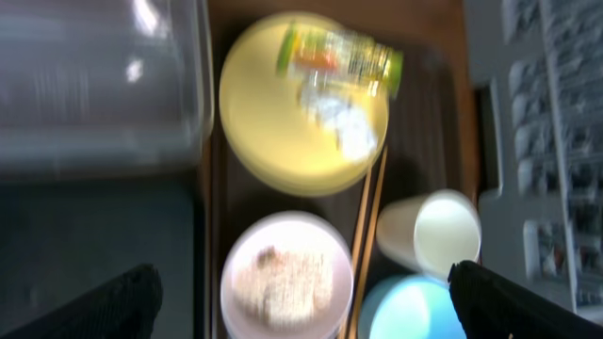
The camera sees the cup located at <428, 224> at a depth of 29.6 centimeters.
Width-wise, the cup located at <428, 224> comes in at 9.8 centimeters.
